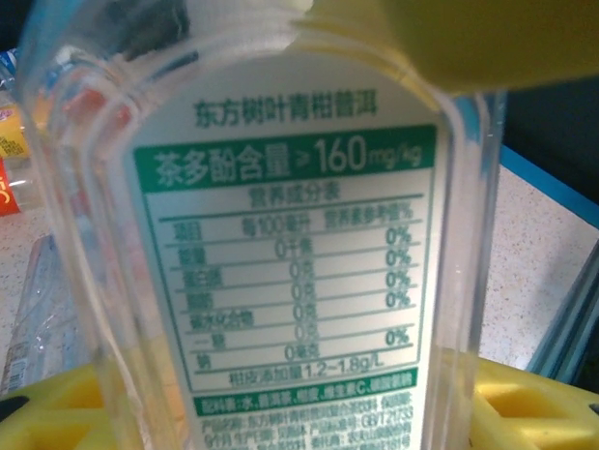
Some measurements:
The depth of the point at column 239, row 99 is 4.1 cm.
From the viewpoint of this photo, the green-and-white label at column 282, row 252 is 4.5 cm away.
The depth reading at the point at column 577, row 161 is 59.1 cm.
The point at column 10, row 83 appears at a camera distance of 46.0 cm.
